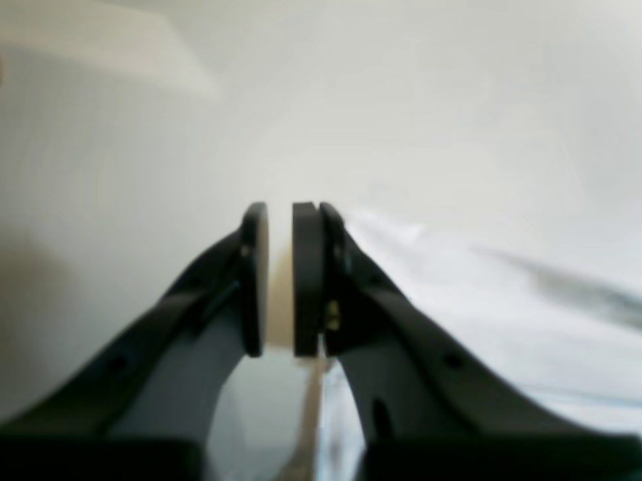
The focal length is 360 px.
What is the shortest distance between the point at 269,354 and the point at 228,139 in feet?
0.526

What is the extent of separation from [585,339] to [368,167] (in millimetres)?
174

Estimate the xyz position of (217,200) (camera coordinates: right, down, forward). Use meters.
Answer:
(-0.077, -0.029, 0.264)

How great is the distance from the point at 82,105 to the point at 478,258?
0.316m

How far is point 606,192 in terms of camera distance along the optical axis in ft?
0.823

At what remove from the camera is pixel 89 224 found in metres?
0.259

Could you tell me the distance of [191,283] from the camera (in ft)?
0.275

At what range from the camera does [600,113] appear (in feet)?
0.858

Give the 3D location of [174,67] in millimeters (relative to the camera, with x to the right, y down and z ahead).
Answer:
(-116, -137, 279)

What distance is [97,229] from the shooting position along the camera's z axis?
258 mm

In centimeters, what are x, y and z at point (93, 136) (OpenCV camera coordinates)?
(-17.8, -8.1, 26.9)

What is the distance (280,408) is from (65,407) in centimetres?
21.2

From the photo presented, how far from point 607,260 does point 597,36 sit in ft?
0.524

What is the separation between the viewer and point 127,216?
26.0 centimetres

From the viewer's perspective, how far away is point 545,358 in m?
0.235

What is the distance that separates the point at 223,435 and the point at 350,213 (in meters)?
0.176

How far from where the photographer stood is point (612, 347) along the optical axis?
9.22 inches

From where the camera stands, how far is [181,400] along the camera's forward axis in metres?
0.067
